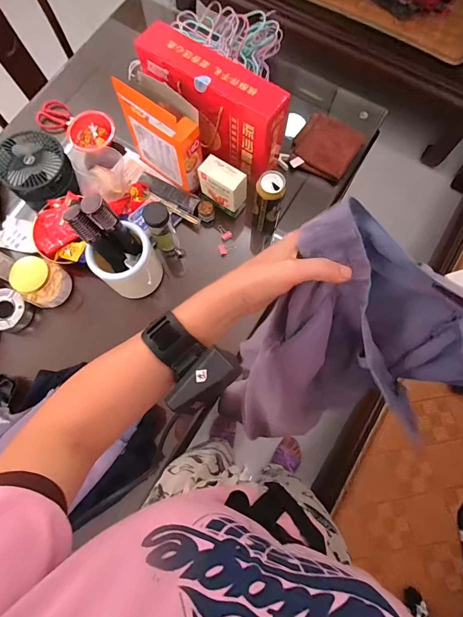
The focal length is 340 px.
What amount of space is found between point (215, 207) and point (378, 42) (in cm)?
118.1

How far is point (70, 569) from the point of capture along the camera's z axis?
19.6 centimetres

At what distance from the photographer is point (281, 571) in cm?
22.7

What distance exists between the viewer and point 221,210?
0.851m

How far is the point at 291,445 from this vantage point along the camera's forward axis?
1195 millimetres

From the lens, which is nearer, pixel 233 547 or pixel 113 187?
pixel 233 547

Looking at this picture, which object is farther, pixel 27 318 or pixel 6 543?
pixel 27 318

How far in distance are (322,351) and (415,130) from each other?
155.9 cm

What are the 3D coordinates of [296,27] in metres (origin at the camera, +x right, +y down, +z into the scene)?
(0.282, -1.218, 1.456)

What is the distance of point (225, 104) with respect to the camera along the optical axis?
2.293 feet

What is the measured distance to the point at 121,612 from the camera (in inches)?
6.80

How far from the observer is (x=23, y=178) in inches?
31.22

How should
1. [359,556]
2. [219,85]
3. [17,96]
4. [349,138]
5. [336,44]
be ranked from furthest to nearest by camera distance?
[336,44]
[17,96]
[349,138]
[359,556]
[219,85]

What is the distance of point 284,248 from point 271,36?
888 mm

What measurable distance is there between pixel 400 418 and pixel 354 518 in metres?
0.586

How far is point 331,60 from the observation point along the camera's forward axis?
156.1 cm

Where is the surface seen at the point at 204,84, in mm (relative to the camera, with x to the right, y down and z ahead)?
(-56, -461, 692)

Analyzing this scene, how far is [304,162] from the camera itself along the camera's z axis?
0.875 m

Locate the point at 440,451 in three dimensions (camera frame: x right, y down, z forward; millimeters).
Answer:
(502, 343, 806)

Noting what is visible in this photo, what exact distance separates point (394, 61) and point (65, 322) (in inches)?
64.04

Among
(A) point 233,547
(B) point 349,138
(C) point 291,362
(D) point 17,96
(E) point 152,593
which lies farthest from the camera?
(D) point 17,96

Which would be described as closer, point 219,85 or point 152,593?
point 152,593

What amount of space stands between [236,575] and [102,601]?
0.080 meters
